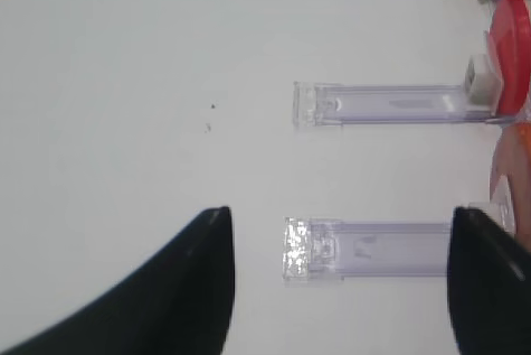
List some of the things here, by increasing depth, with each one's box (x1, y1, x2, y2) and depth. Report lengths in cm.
- clear plastic rail: [283, 179, 516, 282]; 34.2 cm
- clear plastic rail: [293, 83, 494, 127]; 41.1 cm

